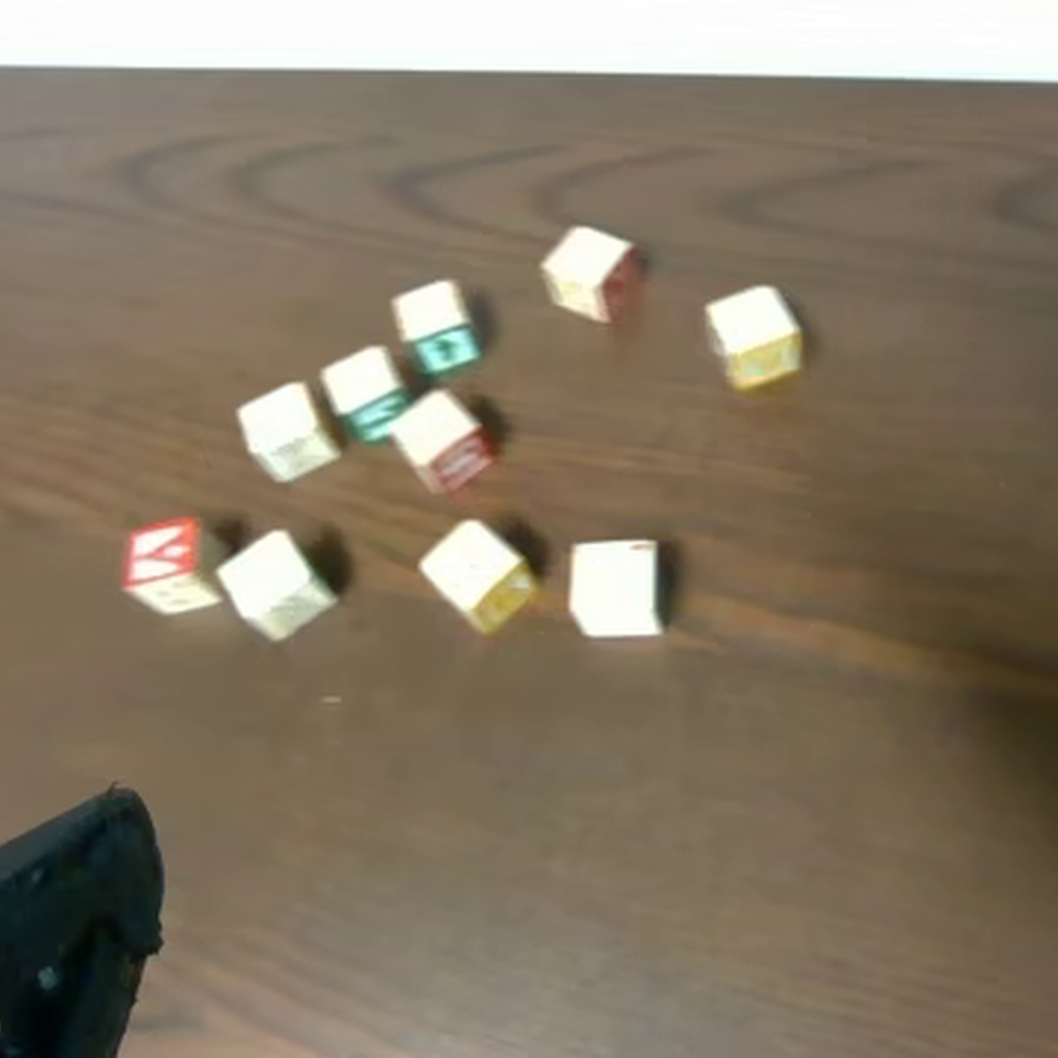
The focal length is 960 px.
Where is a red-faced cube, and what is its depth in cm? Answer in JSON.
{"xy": [174, 553], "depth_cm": 42.0}
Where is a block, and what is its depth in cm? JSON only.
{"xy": [483, 577], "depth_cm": 38.7}
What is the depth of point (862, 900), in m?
0.33
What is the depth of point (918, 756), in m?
0.35
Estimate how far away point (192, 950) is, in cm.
36.6
